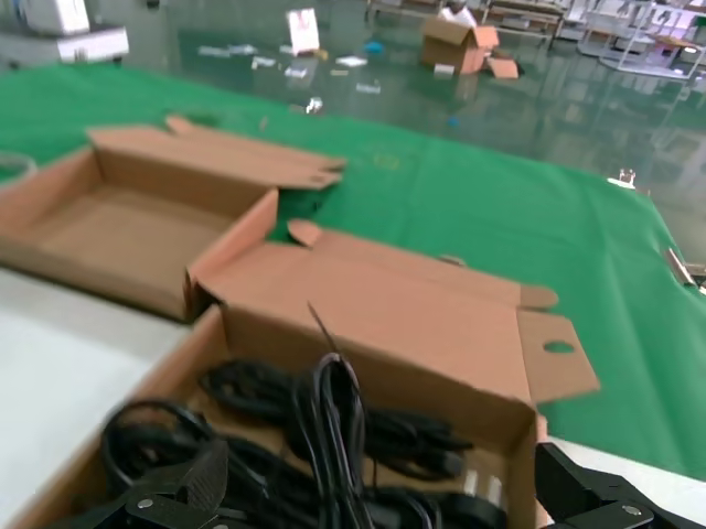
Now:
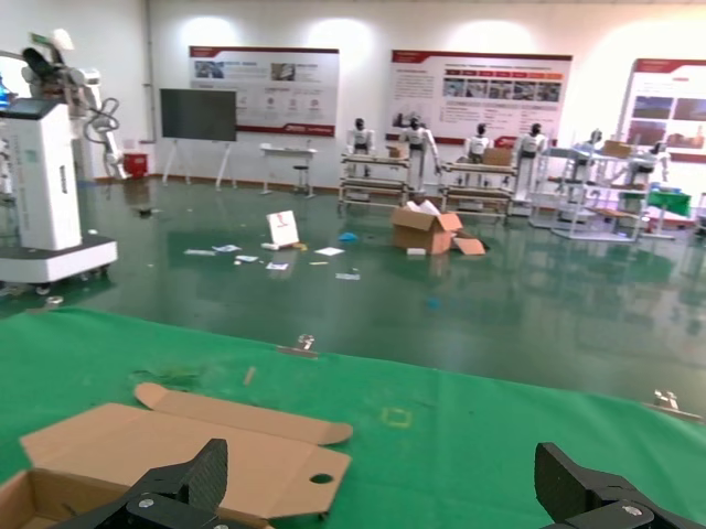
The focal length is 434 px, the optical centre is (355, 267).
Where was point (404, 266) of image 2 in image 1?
[429, 84]
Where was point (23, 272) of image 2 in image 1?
[35, 52]
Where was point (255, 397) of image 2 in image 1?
[268, 137]
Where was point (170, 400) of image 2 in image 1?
[197, 132]
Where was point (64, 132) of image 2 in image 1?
out of view
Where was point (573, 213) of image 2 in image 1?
[629, 39]
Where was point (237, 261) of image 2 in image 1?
[254, 64]
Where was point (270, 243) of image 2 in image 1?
[289, 46]
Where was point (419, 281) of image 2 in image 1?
[442, 101]
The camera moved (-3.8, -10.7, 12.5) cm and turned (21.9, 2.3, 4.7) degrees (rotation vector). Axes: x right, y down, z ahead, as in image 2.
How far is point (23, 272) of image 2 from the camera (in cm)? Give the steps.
Same point in image 1: (35, 52)
Lens distortion: small
Corrected for the turn = (35, 52) rotated by (-21.9, -2.3, -4.7) degrees = (30, 255)
Disparity in y = 255 - 272 = -17 px
Pixels from centre = 255 - 267 = -12 px
Depth = (focal length * move down - pixels from centre * move ahead) / disparity = (434 * (-10.7) - (-12) * 12.5) / (-17) = (-4643.8 - (-150)) / (-17) = -4493.8 / (-17) = 264.3 cm
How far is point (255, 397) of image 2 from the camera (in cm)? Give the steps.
Same point in image 1: (268, 137)
Lens distortion: small
Corrected for the turn = (268, 137) rotated by (-21.9, -2.3, -4.7) degrees = (250, 314)
Disparity in y = 314 - 397 = -83 px
Pixels from centre = 314 - 267 = 47 px
Depth = (focal length * move down - pixels from centre * move ahead) / disparity = (434 * (-10.7) - 47 * 12.5) / (-83) = (-4643.8 - 587.5) / (-83) = -5231.3 / (-83) = 63.0 cm
